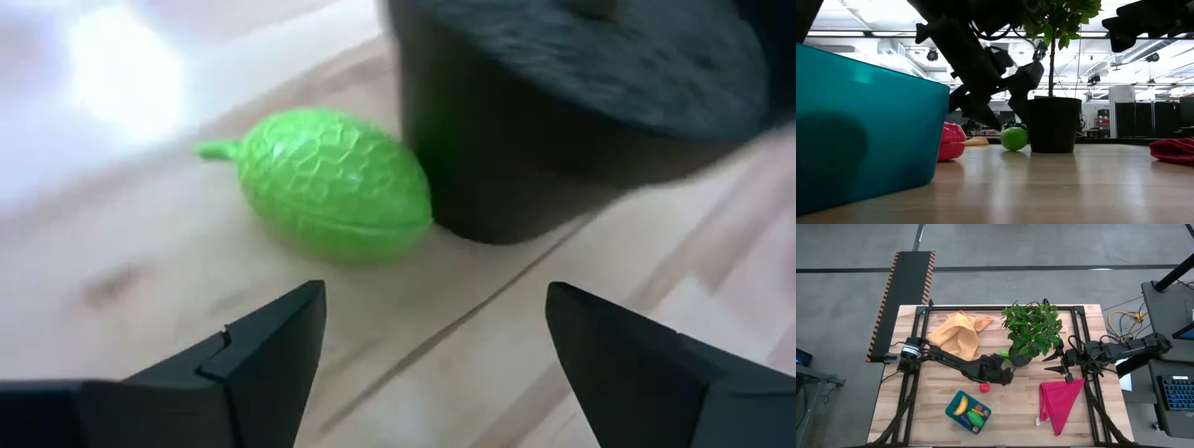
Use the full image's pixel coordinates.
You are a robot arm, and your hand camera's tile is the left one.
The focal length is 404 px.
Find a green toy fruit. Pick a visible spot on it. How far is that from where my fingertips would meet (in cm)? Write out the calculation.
Where the fingertips would meet: pixel (438, 298), depth: about 11.0 cm
Green toy fruit: pixel (332, 187), depth: about 14.0 cm
Forward = object depth - fingertip depth = 14.0 - 11.0 = 3.0 cm
Right of the fingertips: about -3.4 cm
Down from the fingertips: about -3.3 cm
Distance = sqrt(forward^2 + right^2 + down^2) = sqrt(3.0^2 + (-3.4)^2 + (-3.3)^2) = 5.6 cm
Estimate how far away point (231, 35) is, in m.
0.215
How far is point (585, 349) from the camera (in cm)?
8.8
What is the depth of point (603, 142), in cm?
9.2
